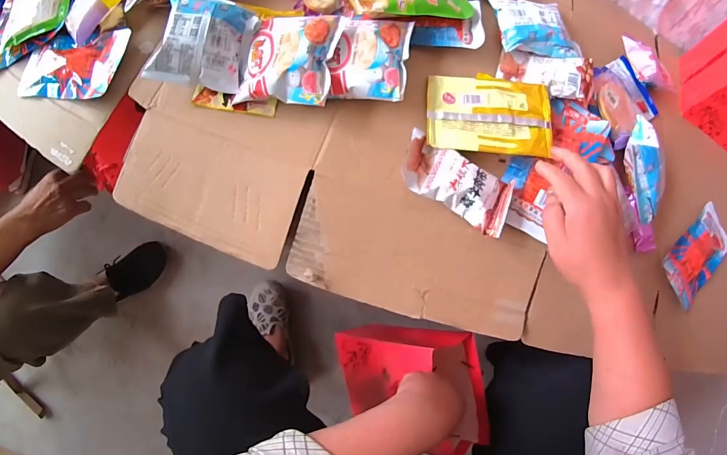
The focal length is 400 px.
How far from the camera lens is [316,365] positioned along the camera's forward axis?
867 mm

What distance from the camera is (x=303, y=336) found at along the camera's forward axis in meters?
0.852

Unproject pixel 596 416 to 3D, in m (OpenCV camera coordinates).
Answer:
(0.233, 0.210, 0.338)

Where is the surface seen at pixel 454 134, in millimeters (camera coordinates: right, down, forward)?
(102, -105, 437)

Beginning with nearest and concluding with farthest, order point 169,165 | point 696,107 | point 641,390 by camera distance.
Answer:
point 641,390
point 169,165
point 696,107

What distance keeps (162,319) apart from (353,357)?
484mm

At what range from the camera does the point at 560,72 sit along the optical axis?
0.442 m

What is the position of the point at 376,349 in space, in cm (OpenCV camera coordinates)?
(1.5, 18.3, 58.5)

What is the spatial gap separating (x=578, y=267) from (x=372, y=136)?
25.7cm

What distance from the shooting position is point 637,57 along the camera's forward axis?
1.631 feet

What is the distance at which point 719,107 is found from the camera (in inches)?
18.49

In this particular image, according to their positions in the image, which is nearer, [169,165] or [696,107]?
[169,165]

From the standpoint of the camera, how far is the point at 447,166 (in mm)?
419

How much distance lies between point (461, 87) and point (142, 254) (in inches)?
30.64

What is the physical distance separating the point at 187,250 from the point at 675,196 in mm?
977

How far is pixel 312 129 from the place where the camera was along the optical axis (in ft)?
1.421

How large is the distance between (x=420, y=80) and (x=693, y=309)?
1.719ft

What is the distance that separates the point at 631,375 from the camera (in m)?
0.303

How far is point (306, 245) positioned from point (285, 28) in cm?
24.2

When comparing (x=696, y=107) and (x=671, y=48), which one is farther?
(x=671, y=48)

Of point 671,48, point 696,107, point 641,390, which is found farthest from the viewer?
point 671,48

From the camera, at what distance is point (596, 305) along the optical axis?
12.73 inches
